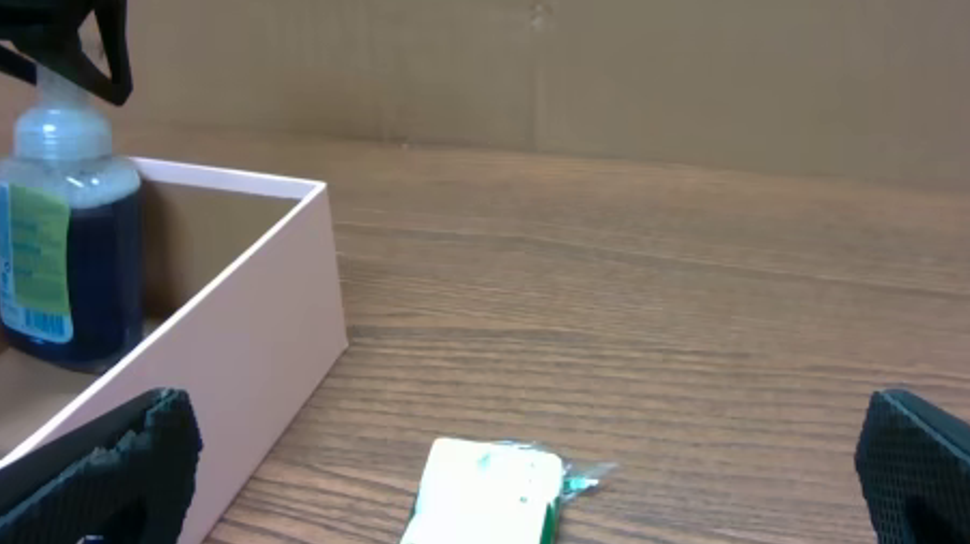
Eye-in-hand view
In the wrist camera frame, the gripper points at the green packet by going down.
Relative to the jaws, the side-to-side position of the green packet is 0.9 cm left.
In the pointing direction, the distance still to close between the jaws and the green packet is 13.1 cm.
